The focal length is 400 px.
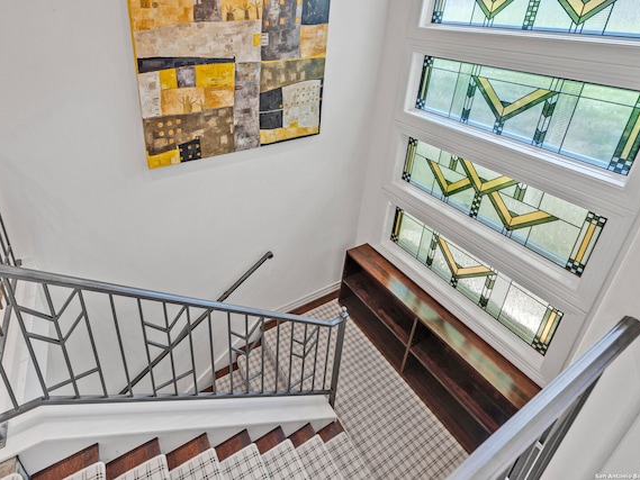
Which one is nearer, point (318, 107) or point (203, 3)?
point (203, 3)

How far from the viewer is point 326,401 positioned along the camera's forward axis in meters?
2.71

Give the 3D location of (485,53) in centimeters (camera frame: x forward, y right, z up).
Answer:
(247, 103, 116)

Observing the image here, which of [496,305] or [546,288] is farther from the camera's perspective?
[496,305]

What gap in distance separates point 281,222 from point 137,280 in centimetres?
117

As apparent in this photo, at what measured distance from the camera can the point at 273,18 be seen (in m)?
2.52

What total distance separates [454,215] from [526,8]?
1.37 metres

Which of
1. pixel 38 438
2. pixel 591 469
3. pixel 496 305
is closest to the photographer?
pixel 591 469

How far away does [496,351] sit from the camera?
115 inches

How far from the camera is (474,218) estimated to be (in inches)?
115

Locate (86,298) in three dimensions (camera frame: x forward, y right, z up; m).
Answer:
(2.62, -1.50, -0.37)

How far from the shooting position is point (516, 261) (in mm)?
2616

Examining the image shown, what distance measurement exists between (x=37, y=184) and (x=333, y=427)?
90.9 inches

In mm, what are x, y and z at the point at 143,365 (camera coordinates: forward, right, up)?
(3182, -1375, -983)

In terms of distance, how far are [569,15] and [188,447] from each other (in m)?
3.01

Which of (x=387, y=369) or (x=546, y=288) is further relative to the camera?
(x=387, y=369)

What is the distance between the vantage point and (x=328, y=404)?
8.89ft

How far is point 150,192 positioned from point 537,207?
8.03 feet

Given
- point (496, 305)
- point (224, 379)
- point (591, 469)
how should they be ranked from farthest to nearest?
point (224, 379) > point (496, 305) > point (591, 469)

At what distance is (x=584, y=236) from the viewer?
90.6 inches

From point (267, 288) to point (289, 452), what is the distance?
5.34 feet

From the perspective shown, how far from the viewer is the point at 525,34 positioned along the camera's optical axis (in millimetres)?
2280

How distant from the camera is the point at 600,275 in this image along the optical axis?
2.20 metres
